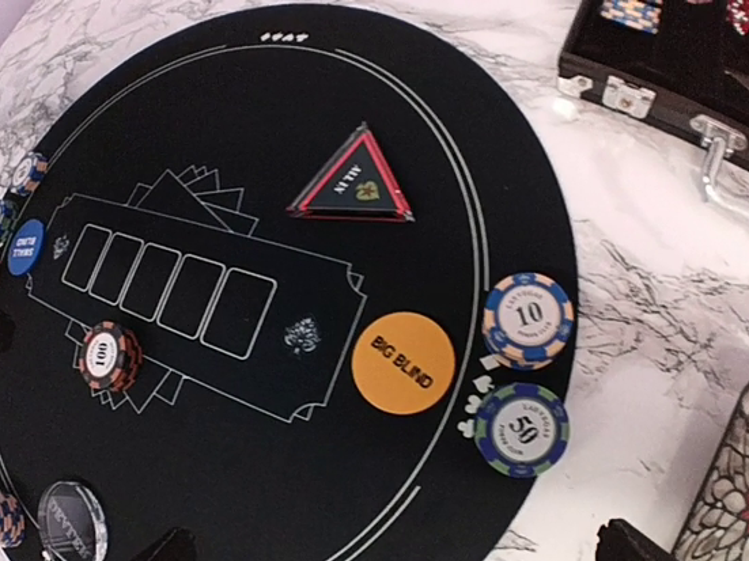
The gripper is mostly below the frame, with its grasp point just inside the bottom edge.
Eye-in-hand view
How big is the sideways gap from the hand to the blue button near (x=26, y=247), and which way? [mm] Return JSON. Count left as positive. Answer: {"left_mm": 295}
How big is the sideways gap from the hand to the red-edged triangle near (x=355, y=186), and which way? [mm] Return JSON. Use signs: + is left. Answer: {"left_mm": 21}
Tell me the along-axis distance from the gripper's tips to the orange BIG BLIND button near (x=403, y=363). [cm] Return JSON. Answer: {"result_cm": 12.9}
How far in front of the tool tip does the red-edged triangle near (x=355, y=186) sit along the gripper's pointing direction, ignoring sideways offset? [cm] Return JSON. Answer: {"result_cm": 19.3}
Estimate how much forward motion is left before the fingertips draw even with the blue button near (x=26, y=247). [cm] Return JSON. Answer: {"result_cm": 23.0}
